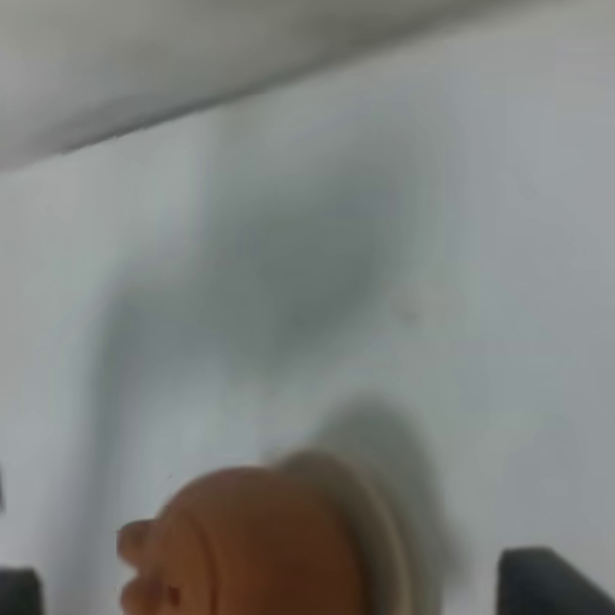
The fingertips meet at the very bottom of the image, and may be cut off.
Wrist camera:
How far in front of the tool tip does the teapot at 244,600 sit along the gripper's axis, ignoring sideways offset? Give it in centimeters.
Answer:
Approximately 17.9cm.
